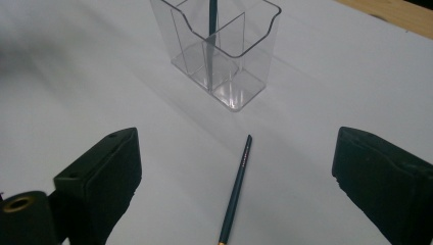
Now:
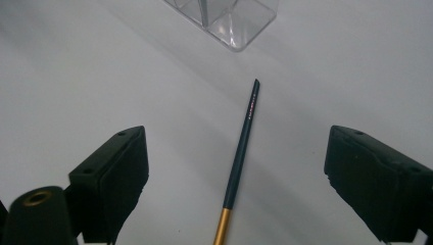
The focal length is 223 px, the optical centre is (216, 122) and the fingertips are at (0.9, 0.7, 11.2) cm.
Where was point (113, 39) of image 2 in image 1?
[134, 95]
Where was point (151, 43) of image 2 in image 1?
[165, 100]
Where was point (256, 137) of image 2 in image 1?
[249, 182]
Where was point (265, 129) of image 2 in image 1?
[255, 175]
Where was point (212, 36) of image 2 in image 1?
[215, 98]
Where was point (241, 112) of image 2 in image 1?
[236, 161]
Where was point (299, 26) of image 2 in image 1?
[284, 95]
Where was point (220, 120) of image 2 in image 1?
[218, 167]
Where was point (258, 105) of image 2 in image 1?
[251, 156]
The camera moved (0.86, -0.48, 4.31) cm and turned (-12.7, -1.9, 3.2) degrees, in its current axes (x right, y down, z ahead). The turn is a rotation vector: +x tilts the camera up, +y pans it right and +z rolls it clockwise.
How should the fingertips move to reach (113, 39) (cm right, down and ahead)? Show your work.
Same point in image 1: (134, 95)
Lens distortion: small
Corrected for the turn = (134, 95) rotated by (12.7, 1.9, -3.2) degrees = (136, 48)
Parallax in x = 136 - 113 = 23 px
Pixels from centre = 136 - 216 = -80 px
Depth = (focal length × move right - pixels from centre × move ahead) / parallax = (223 × 0.86 - (-80) × 4.31) / 23 = (191.78 - (-344.8)) / 23 = 536.58 / 23 = 23.3 cm
Right of the camera = (x - centre x) × depth / focal length = (113 - 216) × 23.3 / 223 = -10.8 cm
Down from the camera = (y - centre y) × depth / focal length = (39 - 122) × 23.3 / 223 = -8.7 cm
From the fingertips = (right, down, depth) - fingertips = (-10.8, -8.7, 23.3) - (0.9, 0.7, 11.2) = (-11.7, -9.4, 12.1) cm
If I closed now, would that point be between the fingertips? no
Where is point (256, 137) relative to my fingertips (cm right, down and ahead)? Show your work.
Same point in image 1: (249, 182)
Lens distortion: small
Corrected for the turn = (249, 182) rotated by (12.7, 1.9, -3.2) degrees = (257, 129)
Parallax in y = 129 - 137 = -8 px, too small to triangulate
Depth ≈ 18.3 cm
Right of the camera = (x - centre x) × depth / focal length = (256 - 216) × 18.3 / 223 = 3.3 cm
Down from the camera = (y - centre y) × depth / focal length = (137 - 122) × 18.3 / 223 = 1.2 cm
From the fingertips = (right, down, depth) - fingertips = (3.3, 1.2, 18.3) - (0.9, 0.7, 11.2) = (2.4, 0.5, 7.1) cm
If I closed now, would that point be between the fingertips? no
